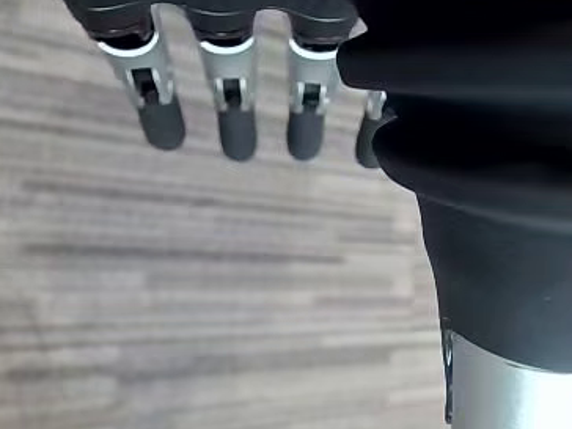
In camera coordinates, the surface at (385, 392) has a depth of 0.77m.
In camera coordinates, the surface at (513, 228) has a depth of 0.07m.
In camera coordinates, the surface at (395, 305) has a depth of 0.79m.
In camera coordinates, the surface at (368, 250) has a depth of 0.76m.
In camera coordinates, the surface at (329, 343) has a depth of 0.71m.
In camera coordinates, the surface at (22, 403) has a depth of 0.49m.
